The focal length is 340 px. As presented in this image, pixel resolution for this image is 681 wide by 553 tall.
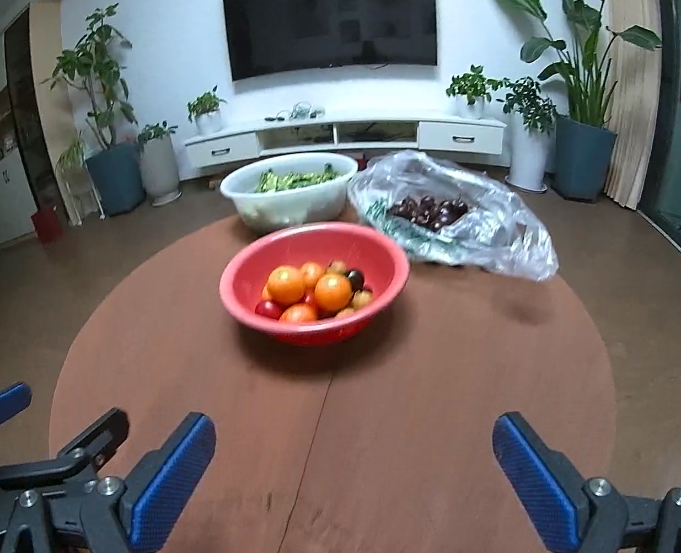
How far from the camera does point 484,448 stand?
224 mm

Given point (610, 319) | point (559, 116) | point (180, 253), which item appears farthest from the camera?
point (559, 116)

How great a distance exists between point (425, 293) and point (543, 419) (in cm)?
20.2

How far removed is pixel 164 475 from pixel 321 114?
229.8 centimetres

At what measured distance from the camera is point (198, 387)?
0.298 m

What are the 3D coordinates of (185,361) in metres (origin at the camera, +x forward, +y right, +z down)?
(0.328, -0.169, 0.087)

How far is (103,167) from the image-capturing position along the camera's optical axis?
199.7cm

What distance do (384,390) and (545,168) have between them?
8.179 ft

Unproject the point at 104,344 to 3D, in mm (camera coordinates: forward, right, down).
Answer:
(359, -312, 78)

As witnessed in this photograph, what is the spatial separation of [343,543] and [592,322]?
14.41 inches

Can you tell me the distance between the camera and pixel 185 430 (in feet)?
0.300

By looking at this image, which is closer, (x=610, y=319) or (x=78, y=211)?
(x=610, y=319)

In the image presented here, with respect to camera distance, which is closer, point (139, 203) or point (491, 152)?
point (491, 152)

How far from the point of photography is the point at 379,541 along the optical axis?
0.172 meters

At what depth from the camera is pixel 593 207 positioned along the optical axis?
1.859m

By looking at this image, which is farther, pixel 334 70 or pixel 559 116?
pixel 334 70

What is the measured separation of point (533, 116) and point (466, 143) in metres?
0.482

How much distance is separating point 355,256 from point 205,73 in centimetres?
230.9

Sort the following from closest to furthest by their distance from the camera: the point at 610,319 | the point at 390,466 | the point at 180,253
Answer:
the point at 390,466
the point at 180,253
the point at 610,319

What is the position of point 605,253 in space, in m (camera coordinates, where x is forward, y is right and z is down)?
(1.358, 1.367, -0.168)

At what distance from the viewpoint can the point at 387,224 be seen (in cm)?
43.4

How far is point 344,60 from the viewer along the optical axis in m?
1.910

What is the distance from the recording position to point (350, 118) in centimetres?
194.0
